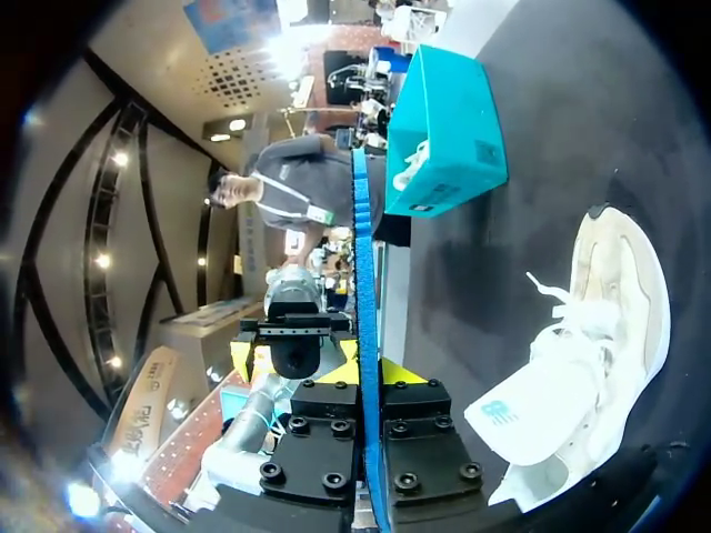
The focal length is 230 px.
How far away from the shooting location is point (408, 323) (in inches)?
34.87

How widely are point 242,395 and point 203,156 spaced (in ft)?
22.029

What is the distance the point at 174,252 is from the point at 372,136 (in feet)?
17.810

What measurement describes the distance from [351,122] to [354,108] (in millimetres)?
580

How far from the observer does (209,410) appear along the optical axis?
2648mm

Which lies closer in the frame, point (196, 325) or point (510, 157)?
point (510, 157)

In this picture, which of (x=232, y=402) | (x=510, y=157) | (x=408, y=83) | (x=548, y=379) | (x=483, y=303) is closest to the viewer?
(x=548, y=379)

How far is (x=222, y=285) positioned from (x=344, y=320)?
316.89 inches

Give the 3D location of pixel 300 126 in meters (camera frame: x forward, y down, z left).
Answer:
(5.141, -3.926, 1.892)

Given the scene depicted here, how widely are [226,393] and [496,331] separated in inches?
64.17

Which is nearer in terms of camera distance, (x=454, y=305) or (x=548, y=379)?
(x=548, y=379)

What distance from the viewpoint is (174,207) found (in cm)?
410.1

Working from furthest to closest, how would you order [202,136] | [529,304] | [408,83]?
1. [202,136]
2. [408,83]
3. [529,304]

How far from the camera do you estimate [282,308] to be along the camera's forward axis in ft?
0.888

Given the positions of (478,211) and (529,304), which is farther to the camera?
(478,211)

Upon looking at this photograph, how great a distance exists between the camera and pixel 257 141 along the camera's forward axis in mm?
5154

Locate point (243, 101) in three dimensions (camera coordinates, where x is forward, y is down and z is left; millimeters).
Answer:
(4309, -4612, 3428)

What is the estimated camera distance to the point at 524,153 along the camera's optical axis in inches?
10.16

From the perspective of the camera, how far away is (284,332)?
251 mm

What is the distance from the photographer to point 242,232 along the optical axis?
6238 millimetres

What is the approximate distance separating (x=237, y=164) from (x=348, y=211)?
6.419m

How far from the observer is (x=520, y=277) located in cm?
29.2

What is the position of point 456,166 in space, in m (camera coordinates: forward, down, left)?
(0.303, -0.158, -0.124)
